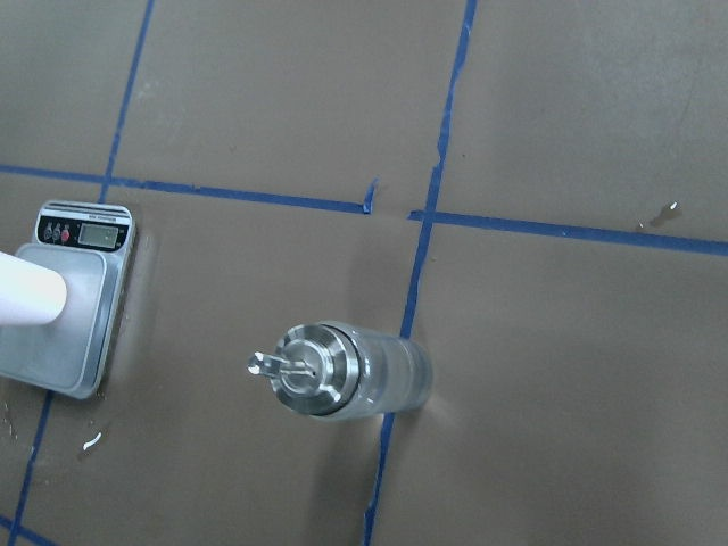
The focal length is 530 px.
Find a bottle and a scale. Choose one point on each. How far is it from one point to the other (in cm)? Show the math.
Bottle: at (332, 370), depth ≈ 29.1 cm
Scale: at (82, 239), depth ≈ 58.2 cm
Difference in the image plane ≈ 30.9 cm
Depth difference = 58.2 - 29.1 = 29.1 cm
Straight-line distance = √(difference in the image plane² + depth difference²) = √(30.9² + 29.1²) = 42.4 cm
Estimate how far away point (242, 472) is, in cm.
48.5
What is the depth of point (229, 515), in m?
0.483
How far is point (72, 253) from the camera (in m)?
0.566
